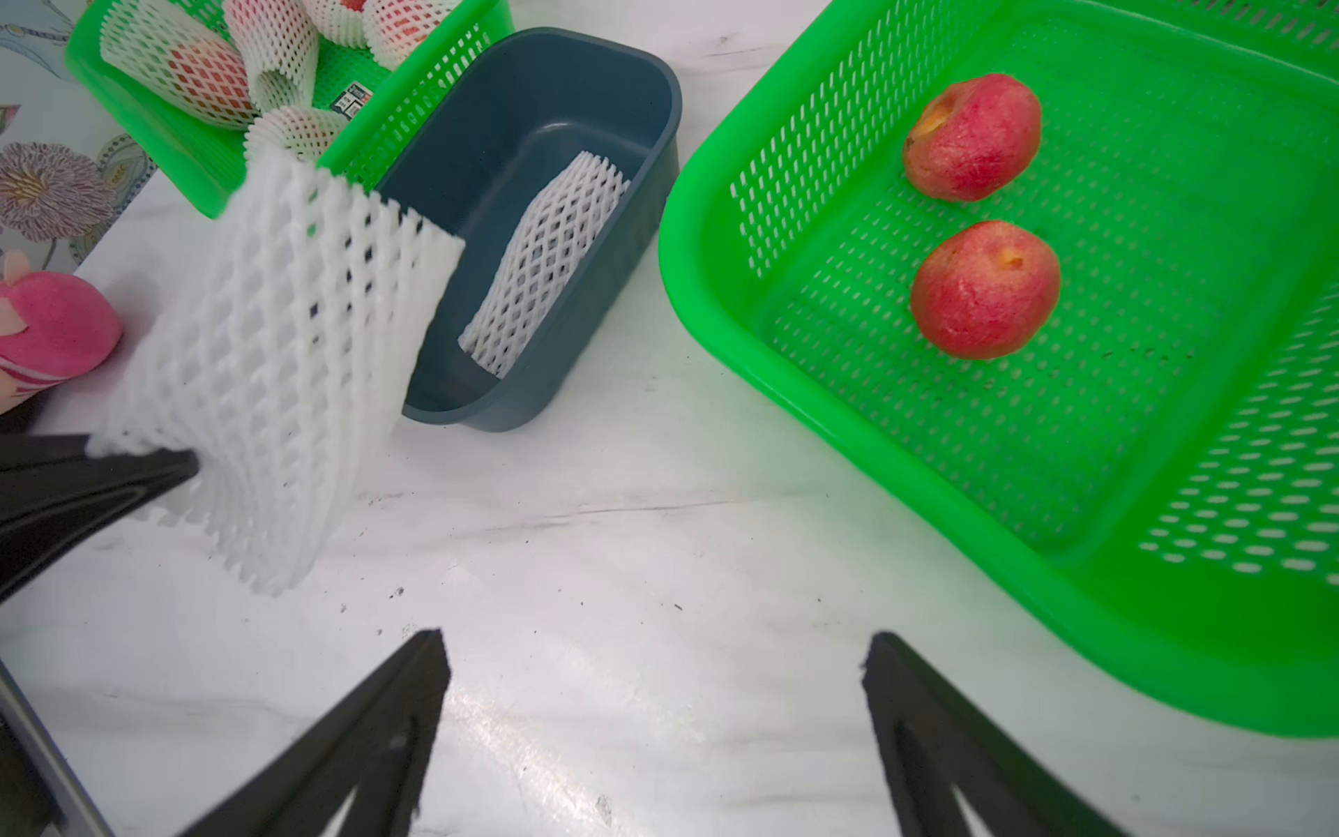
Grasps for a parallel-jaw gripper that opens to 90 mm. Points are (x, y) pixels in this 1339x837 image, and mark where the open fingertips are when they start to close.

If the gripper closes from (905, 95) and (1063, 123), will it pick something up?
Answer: No

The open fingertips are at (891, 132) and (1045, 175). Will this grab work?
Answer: Yes

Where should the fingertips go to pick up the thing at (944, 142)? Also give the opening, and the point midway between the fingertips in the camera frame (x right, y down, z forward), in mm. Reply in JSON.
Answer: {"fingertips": [[887, 137], [1047, 171]], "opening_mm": 82, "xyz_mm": [171, -128, 258]}

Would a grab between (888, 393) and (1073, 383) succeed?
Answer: No

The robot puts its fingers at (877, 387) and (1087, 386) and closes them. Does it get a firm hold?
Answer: No

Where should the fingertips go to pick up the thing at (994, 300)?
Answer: [[899, 262], [1047, 355]]

